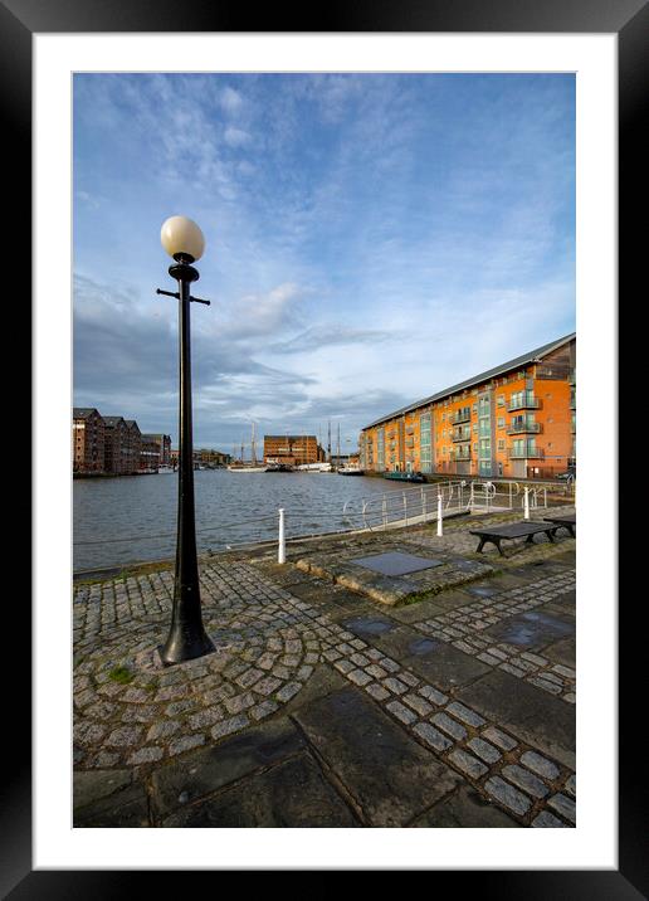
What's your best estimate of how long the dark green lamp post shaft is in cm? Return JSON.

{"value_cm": 330}

